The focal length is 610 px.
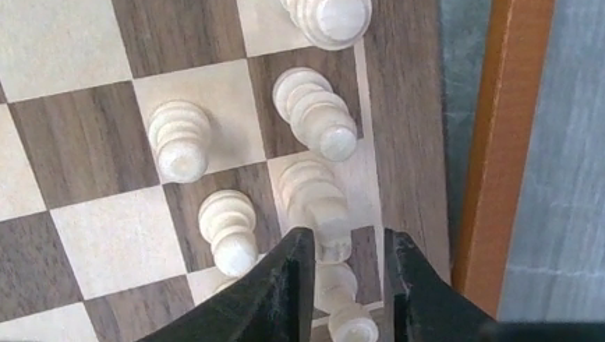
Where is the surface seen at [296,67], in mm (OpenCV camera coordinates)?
(-1, -29, 170)

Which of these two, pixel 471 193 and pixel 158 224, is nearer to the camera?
pixel 158 224

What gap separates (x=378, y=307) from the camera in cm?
21.1

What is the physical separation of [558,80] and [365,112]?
8.7 cm

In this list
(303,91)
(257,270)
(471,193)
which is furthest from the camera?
(471,193)

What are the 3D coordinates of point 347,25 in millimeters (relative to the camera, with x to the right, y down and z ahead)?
(9, -28, 118)

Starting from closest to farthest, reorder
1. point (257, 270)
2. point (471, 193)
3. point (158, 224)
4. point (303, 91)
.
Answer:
1. point (257, 270)
2. point (303, 91)
3. point (158, 224)
4. point (471, 193)

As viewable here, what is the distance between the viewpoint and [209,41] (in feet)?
0.532

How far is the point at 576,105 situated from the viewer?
0.223 meters

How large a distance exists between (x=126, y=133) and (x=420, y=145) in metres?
0.086

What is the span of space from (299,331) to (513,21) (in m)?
0.111

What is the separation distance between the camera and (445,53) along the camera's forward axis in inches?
8.05

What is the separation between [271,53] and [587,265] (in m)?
0.180

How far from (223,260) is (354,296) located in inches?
2.27

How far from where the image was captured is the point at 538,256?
0.250 m

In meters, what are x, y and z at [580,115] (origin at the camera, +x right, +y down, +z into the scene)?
(0.109, -0.022, 0.225)

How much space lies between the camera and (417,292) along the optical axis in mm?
98

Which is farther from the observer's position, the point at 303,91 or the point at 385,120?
the point at 385,120

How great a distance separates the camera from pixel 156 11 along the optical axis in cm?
15.6

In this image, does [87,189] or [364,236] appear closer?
[87,189]

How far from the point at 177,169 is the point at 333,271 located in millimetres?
70

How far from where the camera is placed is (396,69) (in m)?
0.176

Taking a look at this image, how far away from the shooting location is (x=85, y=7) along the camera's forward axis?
0.501 ft
